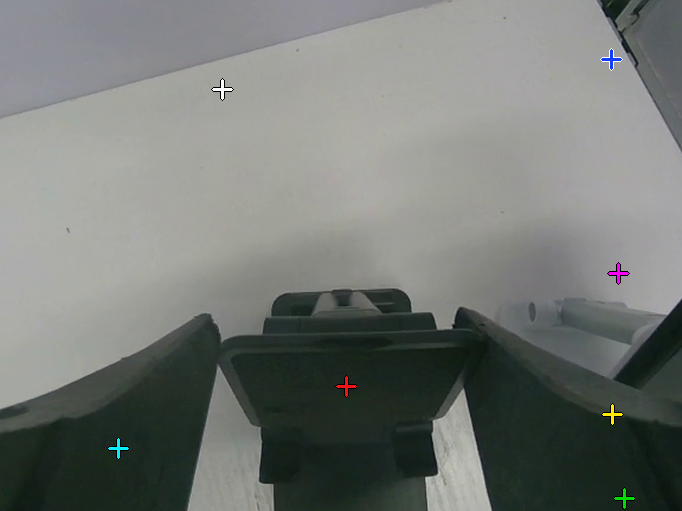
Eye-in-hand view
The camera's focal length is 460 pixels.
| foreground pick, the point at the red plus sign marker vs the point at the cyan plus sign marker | The point at the cyan plus sign marker. |
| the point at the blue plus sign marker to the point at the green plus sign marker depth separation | 0.22 m. |
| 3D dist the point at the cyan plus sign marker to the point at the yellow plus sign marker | 0.08 m. |
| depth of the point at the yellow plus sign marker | 0.07 m. |
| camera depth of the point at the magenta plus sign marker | 0.25 m. |
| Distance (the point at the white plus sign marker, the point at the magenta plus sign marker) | 0.24 m. |
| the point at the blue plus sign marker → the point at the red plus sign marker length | 0.27 m. |
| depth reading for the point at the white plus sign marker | 0.27 m. |
